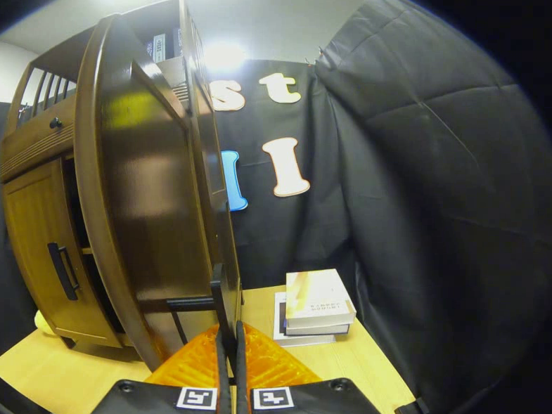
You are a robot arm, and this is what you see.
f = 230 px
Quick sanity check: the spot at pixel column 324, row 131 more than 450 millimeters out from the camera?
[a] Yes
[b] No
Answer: a
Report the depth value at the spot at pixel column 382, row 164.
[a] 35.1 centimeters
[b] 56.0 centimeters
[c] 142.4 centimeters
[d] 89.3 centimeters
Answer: d
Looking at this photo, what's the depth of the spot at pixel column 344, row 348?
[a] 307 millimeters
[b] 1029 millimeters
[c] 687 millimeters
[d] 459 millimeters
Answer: d
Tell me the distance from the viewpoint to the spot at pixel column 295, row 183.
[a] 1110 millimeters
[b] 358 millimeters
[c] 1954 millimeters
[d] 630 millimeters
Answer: a
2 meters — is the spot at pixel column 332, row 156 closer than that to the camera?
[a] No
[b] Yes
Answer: b
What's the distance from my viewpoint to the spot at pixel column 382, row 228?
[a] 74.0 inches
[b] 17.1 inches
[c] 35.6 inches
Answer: c
